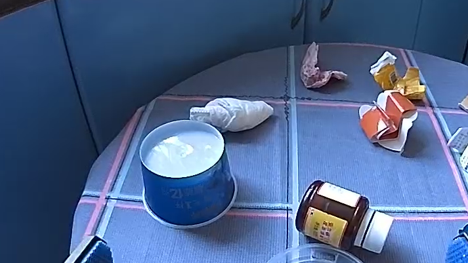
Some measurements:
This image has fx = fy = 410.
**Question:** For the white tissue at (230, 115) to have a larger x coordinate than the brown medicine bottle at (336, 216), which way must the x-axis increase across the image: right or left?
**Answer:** left

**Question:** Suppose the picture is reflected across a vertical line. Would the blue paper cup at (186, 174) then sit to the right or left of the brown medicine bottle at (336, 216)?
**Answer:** right

